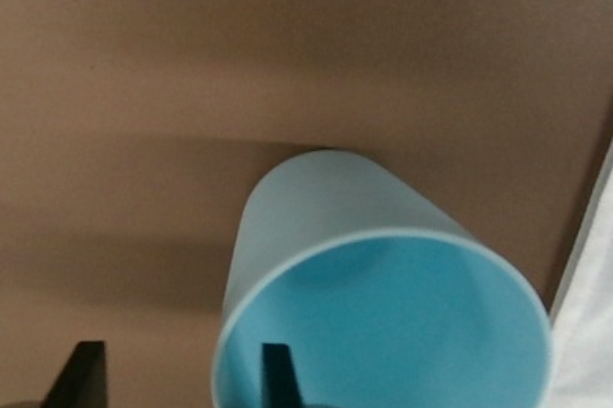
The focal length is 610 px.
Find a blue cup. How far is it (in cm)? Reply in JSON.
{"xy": [412, 328], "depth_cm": 18.8}
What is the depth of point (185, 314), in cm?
23.0
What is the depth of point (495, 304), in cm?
15.8
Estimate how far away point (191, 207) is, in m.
0.215
